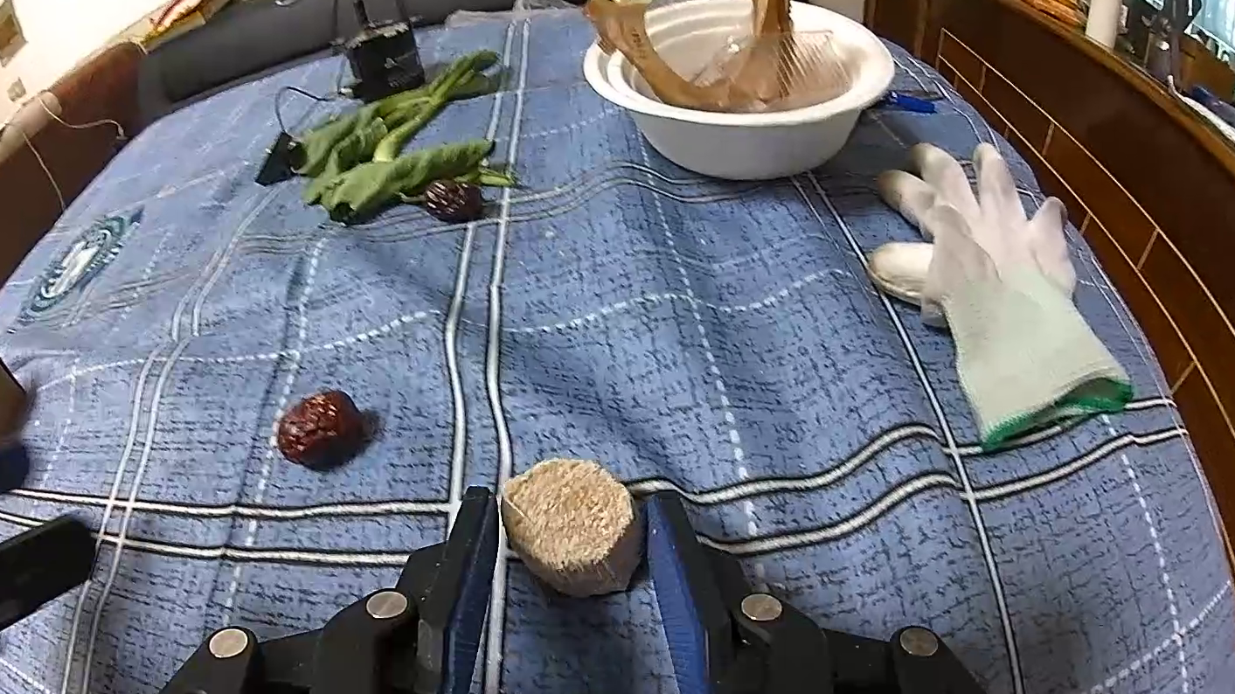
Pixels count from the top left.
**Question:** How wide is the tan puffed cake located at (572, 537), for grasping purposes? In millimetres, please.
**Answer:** About 30 millimetres, judging by the image.

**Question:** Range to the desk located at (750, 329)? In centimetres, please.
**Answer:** 17.1 centimetres or so.

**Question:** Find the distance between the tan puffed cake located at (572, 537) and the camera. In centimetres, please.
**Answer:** Its depth is about 11.1 centimetres.

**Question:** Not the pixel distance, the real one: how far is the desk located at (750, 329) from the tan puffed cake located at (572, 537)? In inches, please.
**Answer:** roughly 3.9 inches

